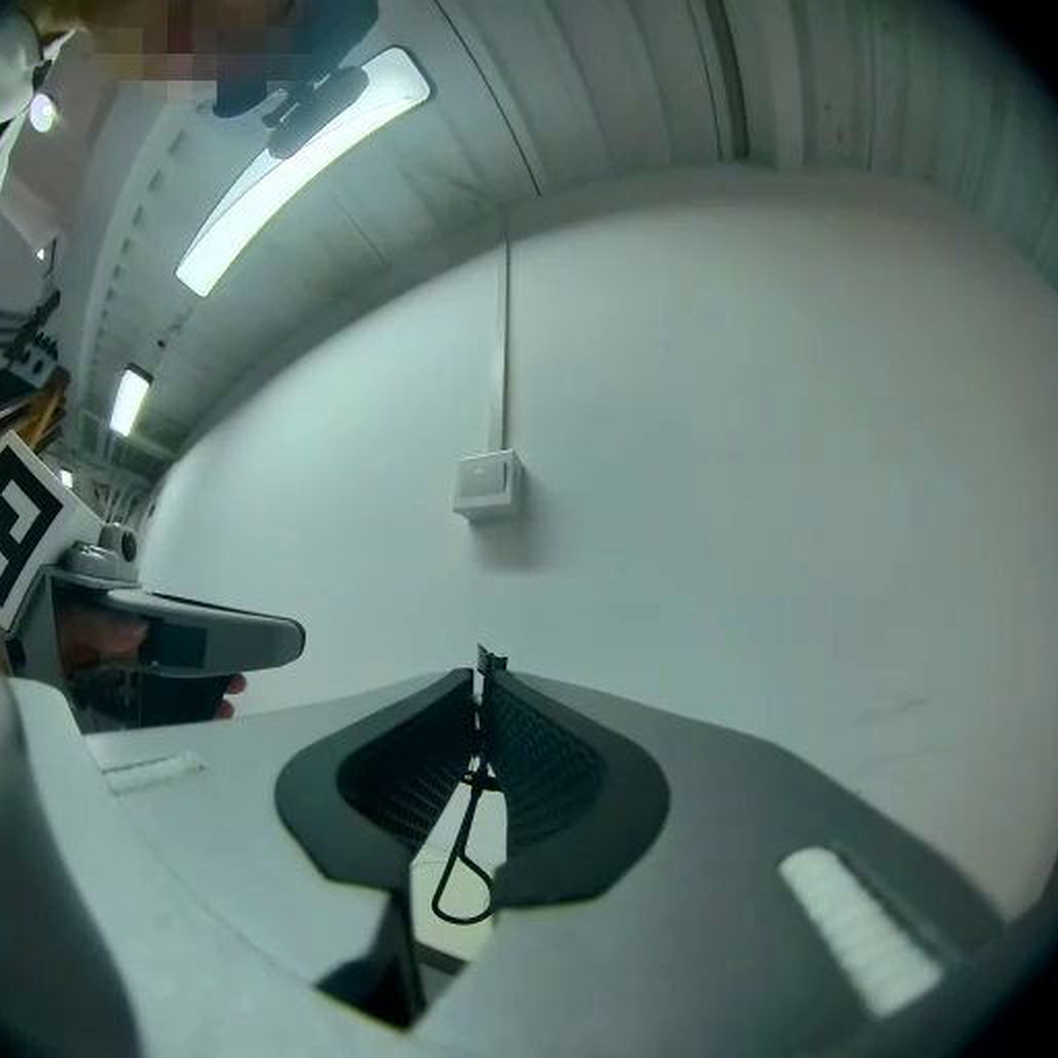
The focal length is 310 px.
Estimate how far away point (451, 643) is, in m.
0.40
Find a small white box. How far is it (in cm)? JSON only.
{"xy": [486, 480], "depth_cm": 40.8}
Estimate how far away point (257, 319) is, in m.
1.28
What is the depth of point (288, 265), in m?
1.03
